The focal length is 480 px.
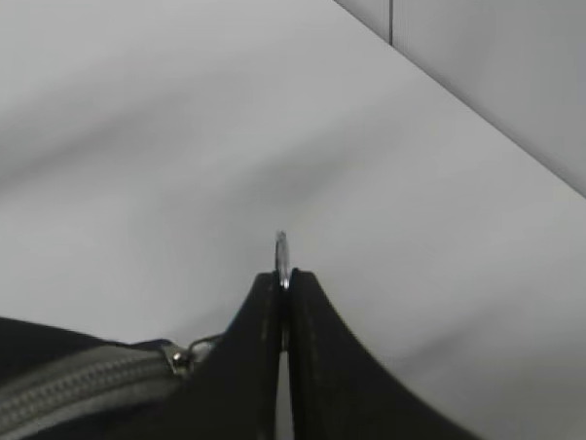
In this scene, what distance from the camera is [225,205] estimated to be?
348mm

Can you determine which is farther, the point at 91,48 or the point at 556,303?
the point at 91,48

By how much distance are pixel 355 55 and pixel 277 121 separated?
0.331 ft

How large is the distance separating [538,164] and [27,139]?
0.415 m

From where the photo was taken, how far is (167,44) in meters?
0.476

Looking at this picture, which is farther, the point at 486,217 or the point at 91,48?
the point at 91,48

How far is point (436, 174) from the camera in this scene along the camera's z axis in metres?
0.336

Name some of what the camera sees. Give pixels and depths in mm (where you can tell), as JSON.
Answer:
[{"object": "zipper slider", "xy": [178, 357]}, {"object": "pale wall", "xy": [502, 76], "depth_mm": 330}]

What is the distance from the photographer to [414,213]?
0.320 meters

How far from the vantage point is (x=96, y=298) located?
0.319 m

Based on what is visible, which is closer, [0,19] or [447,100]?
[447,100]

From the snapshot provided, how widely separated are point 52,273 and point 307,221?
0.182m

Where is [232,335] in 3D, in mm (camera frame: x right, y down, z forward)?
(-11, 21, 88)

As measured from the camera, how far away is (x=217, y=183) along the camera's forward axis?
361mm

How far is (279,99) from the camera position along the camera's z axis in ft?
1.329

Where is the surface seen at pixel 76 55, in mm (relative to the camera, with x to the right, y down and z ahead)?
(-223, -170, 489)

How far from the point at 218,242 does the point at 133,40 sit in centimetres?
28.0

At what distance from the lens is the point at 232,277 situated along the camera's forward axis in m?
0.312
